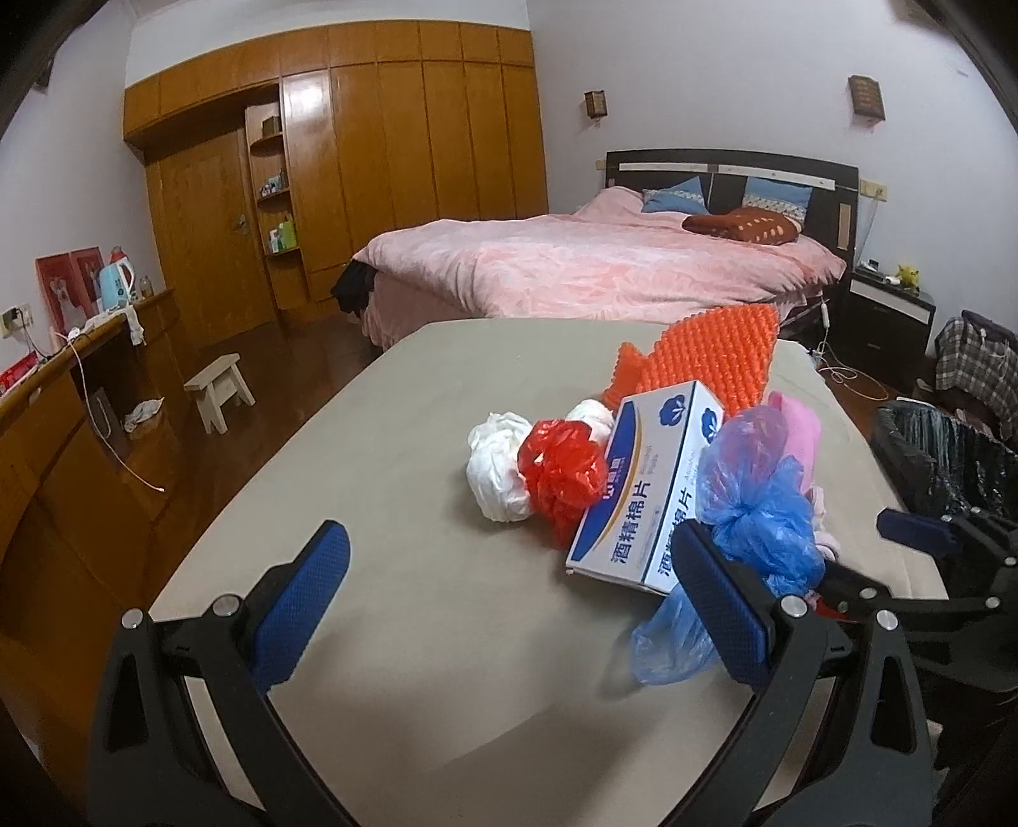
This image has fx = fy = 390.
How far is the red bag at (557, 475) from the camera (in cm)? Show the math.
Physical span ≈ 4.5 cm
Edges: (518, 472), (606, 479)
Span in the image = √((606 − 518)² + (479 − 472)²) = 88 px
Distance from the camera = focal length × physical span ÷ span in the image = 390 × 4.5 ÷ 88 = 19.9 cm
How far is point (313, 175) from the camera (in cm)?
225.0
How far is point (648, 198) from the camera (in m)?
2.13
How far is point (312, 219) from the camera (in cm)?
241.2
